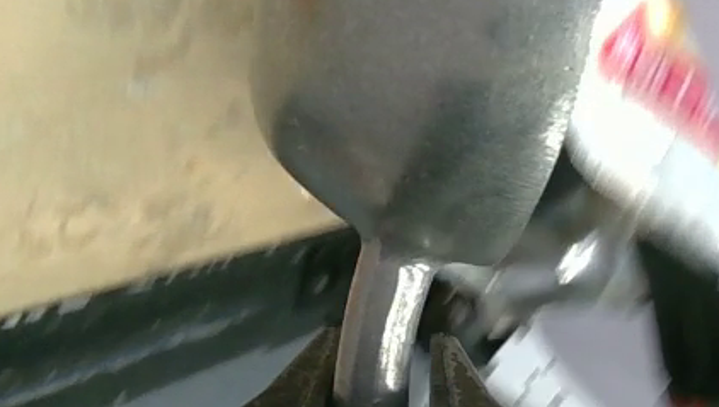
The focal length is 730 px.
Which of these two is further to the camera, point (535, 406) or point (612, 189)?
point (535, 406)

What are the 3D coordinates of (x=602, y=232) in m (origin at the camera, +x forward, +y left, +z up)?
(0.361, -0.123, -0.015)

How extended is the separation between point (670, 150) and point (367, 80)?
0.261 meters

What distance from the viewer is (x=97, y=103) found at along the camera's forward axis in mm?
387

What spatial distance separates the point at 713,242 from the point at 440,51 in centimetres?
29.3

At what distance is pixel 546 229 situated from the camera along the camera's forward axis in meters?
0.378

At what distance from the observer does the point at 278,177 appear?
533 millimetres

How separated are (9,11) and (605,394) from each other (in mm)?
797

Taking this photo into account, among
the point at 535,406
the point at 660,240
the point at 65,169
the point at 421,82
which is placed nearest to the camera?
the point at 421,82

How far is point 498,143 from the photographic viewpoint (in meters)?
0.099

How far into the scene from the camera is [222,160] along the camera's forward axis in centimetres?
47.8

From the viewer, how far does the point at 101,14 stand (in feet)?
1.178

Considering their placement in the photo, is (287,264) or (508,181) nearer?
(508,181)

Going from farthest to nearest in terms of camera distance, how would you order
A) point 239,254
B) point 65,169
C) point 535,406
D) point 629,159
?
point 535,406 > point 239,254 > point 65,169 > point 629,159

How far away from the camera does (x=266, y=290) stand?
23.35 inches

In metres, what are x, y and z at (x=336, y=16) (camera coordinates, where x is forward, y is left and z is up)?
(0.102, 0.003, 0.026)

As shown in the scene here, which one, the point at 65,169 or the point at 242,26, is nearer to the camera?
the point at 65,169

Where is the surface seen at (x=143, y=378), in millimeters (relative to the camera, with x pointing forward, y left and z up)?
(541, 154, -127)

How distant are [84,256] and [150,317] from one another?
3.41 inches

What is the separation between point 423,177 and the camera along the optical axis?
0.102m

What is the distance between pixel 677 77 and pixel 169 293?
354mm

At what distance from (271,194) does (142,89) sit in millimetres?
154

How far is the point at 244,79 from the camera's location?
0.451 metres
